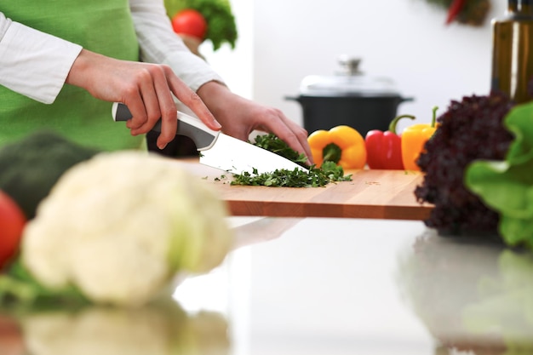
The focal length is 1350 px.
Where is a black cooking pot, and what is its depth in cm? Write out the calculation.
Location: (348, 100)
Edges: (285, 97), (409, 100)
Apparent size = sqrt((409 - 285)^2 + (100 - 97)^2) = 124 px
Real size: about 31.5 cm
Depth = focal length * real size / apparent size = 1350 * 31.5 / 124 = 342.9 cm
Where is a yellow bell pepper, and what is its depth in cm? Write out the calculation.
Location: (415, 142)
Edges: (404, 168), (433, 107)
Apparent size = sqrt((433 - 404)^2 + (168 - 107)^2) = 68 px
Real size: about 10.9 cm
Depth = focal length * real size / apparent size = 1350 * 10.9 / 68 = 216.4 cm
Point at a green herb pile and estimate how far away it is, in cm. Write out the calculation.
Location: (289, 174)
Edges: (235, 174), (351, 176)
Apparent size = sqrt((351 - 235)^2 + (176 - 174)^2) = 116 px
Real size: about 16.0 cm
Depth = focal length * real size / apparent size = 1350 * 16.0 / 116 = 186.2 cm
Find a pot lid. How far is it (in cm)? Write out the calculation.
Location: (347, 83)
Edges: (301, 82), (394, 83)
Apparent size = sqrt((394 - 301)^2 + (83 - 82)^2) = 93 px
Real size: about 24.0 cm
Depth = focal length * real size / apparent size = 1350 * 24.0 / 93 = 348.4 cm
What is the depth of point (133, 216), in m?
1.147
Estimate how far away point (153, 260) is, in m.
1.146
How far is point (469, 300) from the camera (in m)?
1.210
